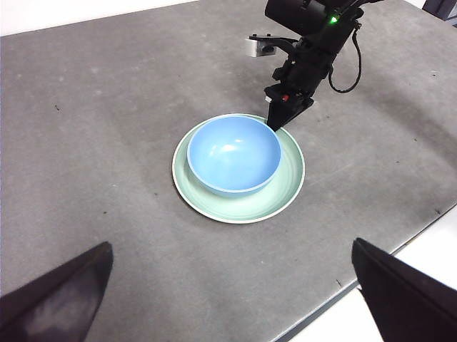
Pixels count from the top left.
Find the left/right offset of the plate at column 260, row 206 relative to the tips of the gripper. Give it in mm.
Right 38 mm
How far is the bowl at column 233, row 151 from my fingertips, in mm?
Approximately 411 mm
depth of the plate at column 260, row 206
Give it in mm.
Approximately 474 mm
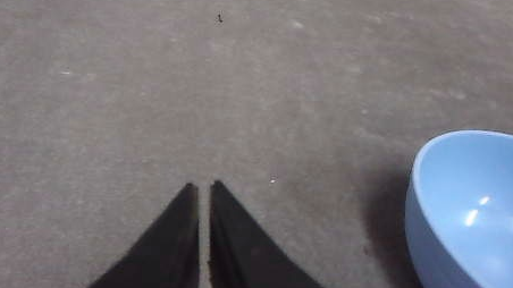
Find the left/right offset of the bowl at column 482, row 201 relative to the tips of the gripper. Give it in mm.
Right 156 mm
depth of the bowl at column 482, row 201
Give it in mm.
Approximately 293 mm
